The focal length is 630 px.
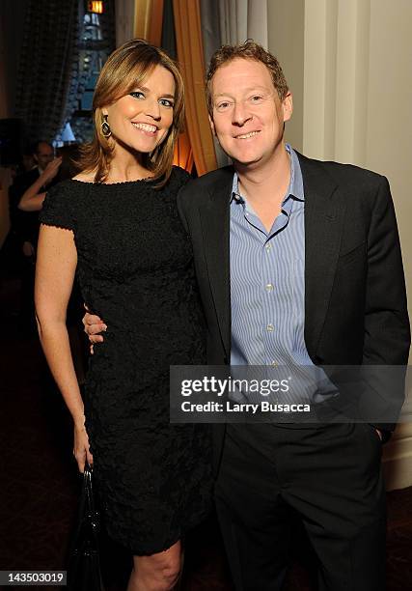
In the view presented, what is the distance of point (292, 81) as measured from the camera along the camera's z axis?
251 centimetres

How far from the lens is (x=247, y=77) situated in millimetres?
1604

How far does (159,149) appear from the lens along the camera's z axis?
1.96 metres

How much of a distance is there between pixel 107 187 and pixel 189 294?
387 mm

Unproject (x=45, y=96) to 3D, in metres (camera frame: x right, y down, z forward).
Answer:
(-2.51, -3.13, 9.89)

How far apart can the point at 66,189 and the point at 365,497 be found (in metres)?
1.18

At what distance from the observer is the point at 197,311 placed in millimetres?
1852

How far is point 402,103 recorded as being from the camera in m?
2.45

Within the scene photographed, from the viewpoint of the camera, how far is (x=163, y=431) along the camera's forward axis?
5.96 feet

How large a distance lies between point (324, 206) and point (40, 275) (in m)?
0.80

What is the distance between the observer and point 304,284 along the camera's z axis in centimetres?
160

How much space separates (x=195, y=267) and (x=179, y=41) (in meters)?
2.58

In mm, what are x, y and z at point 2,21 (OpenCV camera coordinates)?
(-3188, -4283, 9867)

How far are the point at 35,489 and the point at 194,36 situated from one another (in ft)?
8.96

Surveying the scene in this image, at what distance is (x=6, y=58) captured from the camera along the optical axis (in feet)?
32.7

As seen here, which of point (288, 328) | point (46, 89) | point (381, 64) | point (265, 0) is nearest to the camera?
point (288, 328)

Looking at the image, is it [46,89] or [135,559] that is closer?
[135,559]

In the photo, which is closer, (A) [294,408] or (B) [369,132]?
(A) [294,408]

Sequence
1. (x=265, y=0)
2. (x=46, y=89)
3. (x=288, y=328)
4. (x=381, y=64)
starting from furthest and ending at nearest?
(x=46, y=89)
(x=265, y=0)
(x=381, y=64)
(x=288, y=328)

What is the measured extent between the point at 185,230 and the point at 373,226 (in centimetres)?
54

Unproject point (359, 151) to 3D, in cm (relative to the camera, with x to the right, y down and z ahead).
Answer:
(60, -56, 245)

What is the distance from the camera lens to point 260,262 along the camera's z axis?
63.9 inches

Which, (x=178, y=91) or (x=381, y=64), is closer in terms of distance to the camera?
(x=178, y=91)
